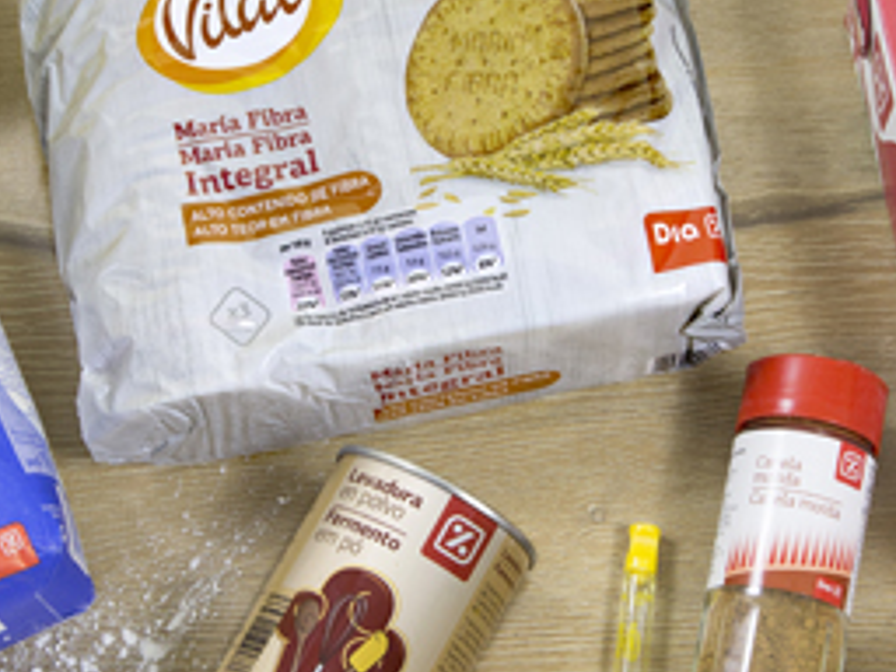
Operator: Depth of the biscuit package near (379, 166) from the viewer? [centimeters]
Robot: About 52.2 centimeters.
